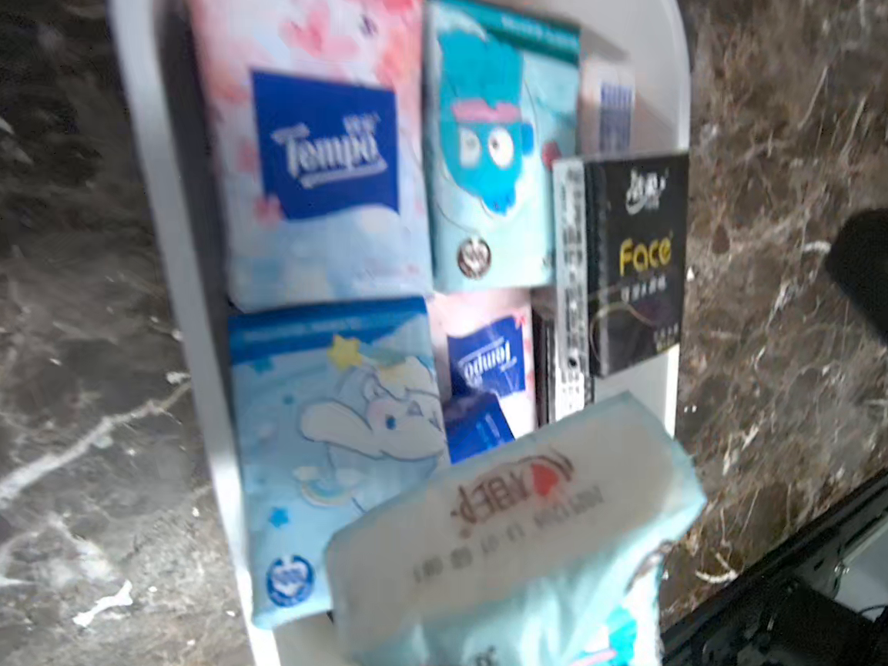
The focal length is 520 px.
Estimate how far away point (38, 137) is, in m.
0.14
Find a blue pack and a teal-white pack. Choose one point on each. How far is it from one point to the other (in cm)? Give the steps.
Blue pack: pixel (341, 437), depth ~ 12.5 cm
Teal-white pack: pixel (480, 575), depth ~ 6.9 cm
Difference across the image ~ 3.9 cm
Depth difference = 12.5 - 6.9 = 5.6 cm
Straight-line distance = sqrt(difference across the image**2 + depth difference**2) = sqrt(3.9**2 + 5.6**2) = 6.8 cm
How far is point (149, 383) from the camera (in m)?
0.17
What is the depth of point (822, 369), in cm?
40.4
